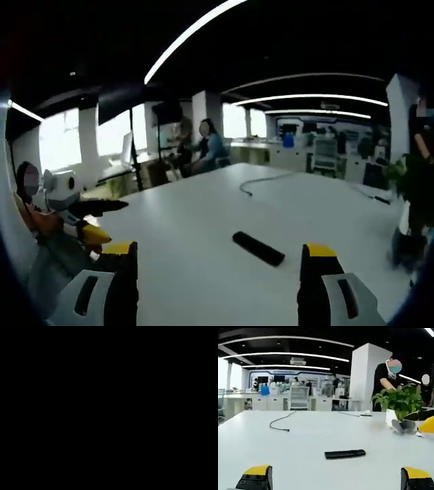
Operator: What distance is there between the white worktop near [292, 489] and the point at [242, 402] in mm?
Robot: The real-world distance between the white worktop near [292, 489] and the point at [242, 402] is approximately 3549mm.
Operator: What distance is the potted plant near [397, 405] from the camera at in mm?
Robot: The potted plant near [397, 405] has a depth from the camera of 669mm.
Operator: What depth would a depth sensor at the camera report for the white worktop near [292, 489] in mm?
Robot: The white worktop near [292, 489] is at a depth of 228mm.
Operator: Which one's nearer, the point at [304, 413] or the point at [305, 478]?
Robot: When the point at [304, 413] and the point at [305, 478] are compared by distance to the camera, the closer is the point at [305, 478].
